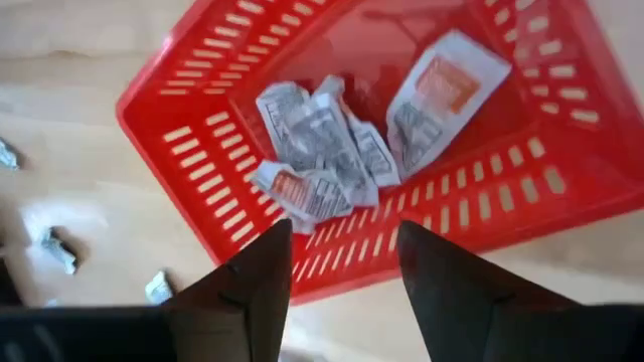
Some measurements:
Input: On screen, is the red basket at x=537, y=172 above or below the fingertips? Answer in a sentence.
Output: In the photo, the red basket at x=537, y=172 is above the fingertips.
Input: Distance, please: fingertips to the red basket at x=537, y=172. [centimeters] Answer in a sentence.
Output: The red basket at x=537, y=172 is located 6.7 cm from the end effector's fingertips.
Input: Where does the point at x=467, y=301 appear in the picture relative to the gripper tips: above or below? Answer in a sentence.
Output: In the picture, the point at x=467, y=301 is below the gripper tips.
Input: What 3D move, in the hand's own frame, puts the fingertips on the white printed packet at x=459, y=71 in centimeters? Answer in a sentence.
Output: The arm brings its fingertips to the white printed packet at x=459, y=71 by translating the gripper 4.5 cm to the right, 5.2 cm up and 4.4 cm forward.
